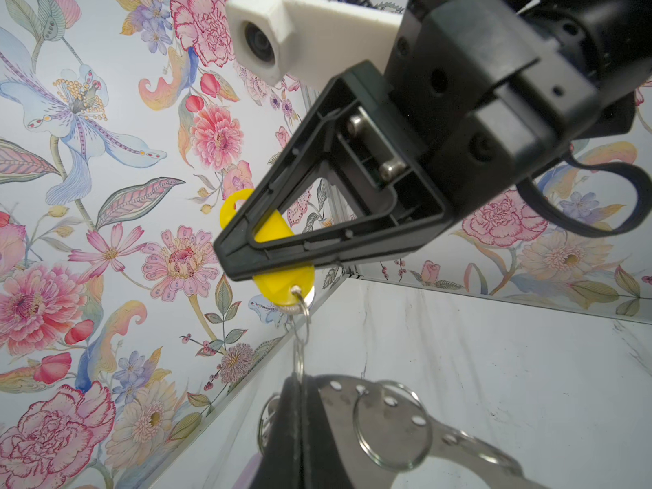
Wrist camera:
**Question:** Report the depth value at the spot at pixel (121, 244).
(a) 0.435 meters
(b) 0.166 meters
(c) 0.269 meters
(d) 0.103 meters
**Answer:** (a) 0.435 meters

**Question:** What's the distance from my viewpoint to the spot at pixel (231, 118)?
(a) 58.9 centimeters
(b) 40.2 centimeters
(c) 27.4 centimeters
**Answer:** (a) 58.9 centimeters

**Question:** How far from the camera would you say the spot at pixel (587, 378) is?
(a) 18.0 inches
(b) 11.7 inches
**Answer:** (a) 18.0 inches

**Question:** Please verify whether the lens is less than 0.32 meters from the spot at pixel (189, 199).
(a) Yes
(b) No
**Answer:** (b) No

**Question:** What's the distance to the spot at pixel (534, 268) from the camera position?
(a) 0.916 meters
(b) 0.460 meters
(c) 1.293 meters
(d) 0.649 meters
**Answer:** (d) 0.649 meters

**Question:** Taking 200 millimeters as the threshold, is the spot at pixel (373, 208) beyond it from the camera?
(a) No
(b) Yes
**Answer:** (a) No

